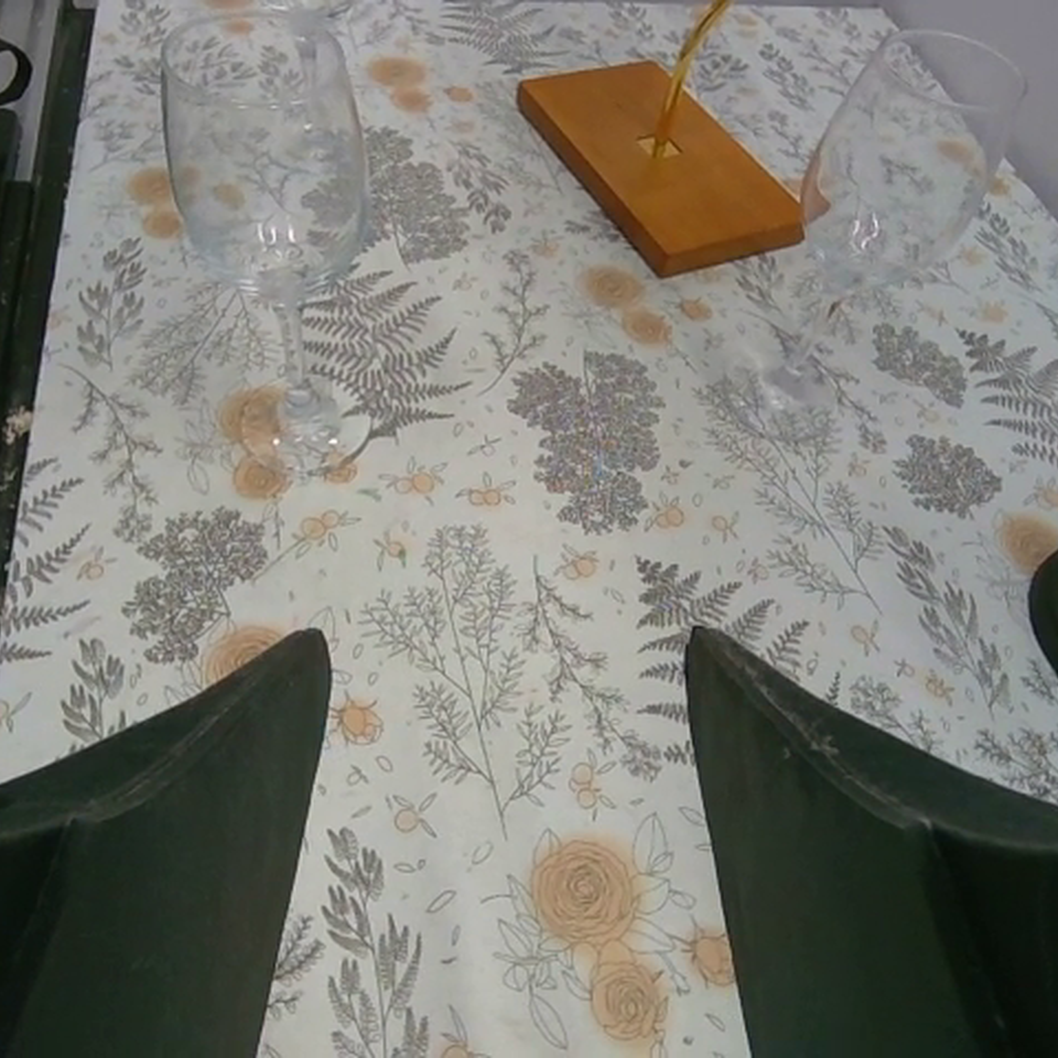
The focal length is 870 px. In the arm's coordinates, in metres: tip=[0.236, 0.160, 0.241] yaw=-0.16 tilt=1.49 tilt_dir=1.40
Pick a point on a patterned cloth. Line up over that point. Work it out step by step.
Patterned cloth: at (560, 501)
Where the gripper would land: (441, 929)
Offset right in the image ≈ 0.053 m
Offset up in the image ≈ 0.208 m
Image right, in the arm's axes = (cos(yaw), sin(yaw)) = (cos(-0.16), sin(-0.16)) = (0.987, -0.159)
Image up, in the arm's axes = (-sin(yaw), cos(yaw)) = (0.159, 0.987)
Move = offset right × image right + offset up × image up = 0.053 × (0.987, -0.159) + 0.208 × (0.159, 0.987) = (0.085, 0.197) m
Goal = tip + move = (0.236, 0.160) + (0.085, 0.197) = (0.321, 0.357) m
Distance to move = √(0.085² + 0.197²) = 0.215 m
Lined up before the move (within 0.02 m)? 0.215 ≥ 0.02, so no
